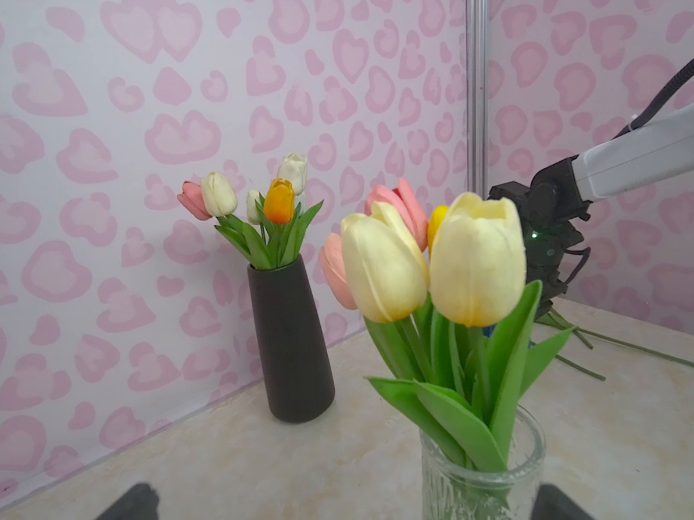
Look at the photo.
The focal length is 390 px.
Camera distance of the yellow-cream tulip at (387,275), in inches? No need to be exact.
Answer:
6 in
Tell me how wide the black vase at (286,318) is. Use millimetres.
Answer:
85 mm
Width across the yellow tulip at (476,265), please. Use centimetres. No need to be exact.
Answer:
3 cm
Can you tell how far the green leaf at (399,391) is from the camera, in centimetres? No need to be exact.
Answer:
16 cm
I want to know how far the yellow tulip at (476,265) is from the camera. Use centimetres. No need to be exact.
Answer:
13 cm
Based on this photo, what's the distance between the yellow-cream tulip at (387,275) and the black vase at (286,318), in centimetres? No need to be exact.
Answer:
35 cm
